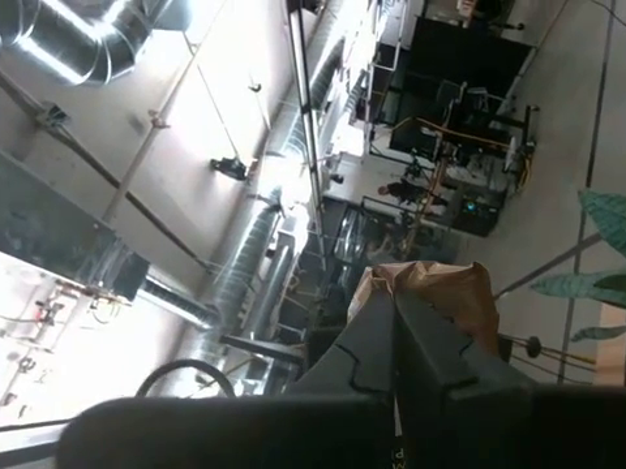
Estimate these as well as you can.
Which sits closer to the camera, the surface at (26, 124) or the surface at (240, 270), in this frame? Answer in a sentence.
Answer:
Comparing the surface at (26, 124) with the surface at (240, 270), the nearer to the camera is the surface at (26, 124).
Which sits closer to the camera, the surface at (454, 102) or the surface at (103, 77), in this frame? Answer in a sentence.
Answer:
Comparing the surface at (454, 102) with the surface at (103, 77), the nearer to the camera is the surface at (103, 77).
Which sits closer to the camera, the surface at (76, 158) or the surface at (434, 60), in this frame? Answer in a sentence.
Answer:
Comparing the surface at (76, 158) with the surface at (434, 60), the nearer to the camera is the surface at (76, 158).
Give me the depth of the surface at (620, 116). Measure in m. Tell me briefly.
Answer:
The surface at (620, 116) is at a depth of 2.71 m.
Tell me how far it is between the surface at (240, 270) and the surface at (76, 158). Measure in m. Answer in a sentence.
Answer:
The straight-line distance between the surface at (240, 270) and the surface at (76, 158) is 2.44 m.
